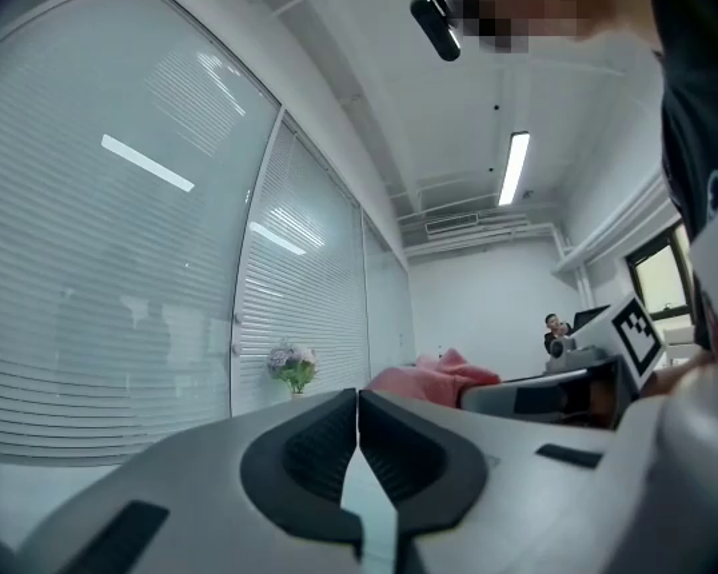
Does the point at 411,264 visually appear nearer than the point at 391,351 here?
No

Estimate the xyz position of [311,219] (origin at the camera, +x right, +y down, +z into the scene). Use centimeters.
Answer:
(-27.2, -39.0, 111.1)

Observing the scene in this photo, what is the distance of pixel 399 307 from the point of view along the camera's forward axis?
8.777 feet

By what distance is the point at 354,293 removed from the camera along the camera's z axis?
146.0 cm

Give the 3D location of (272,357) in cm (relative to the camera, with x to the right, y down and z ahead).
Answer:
(-26.9, 21.9, 58.1)

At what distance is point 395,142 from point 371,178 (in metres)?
0.553

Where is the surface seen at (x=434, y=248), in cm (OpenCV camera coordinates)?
(138.3, -70.2, 354.1)

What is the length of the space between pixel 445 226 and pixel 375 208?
1.589 meters

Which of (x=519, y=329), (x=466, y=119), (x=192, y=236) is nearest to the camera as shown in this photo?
(x=192, y=236)

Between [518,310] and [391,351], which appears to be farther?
[518,310]

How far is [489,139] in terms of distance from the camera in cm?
203.7

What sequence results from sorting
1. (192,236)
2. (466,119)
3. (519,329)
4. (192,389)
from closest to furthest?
(192,389), (192,236), (466,119), (519,329)

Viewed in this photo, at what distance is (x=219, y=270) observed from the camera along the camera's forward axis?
22.37 inches

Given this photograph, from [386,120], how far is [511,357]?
383.0 cm

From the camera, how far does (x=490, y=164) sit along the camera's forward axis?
2.408m

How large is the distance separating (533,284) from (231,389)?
418.2 centimetres

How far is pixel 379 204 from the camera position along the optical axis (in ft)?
8.462

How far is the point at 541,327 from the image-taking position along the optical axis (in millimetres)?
2663

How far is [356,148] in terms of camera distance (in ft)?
6.888

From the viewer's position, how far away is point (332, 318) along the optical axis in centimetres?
114.0

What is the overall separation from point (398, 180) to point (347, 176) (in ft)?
5.426

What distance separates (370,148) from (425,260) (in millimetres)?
2232

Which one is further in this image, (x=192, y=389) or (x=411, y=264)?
(x=411, y=264)
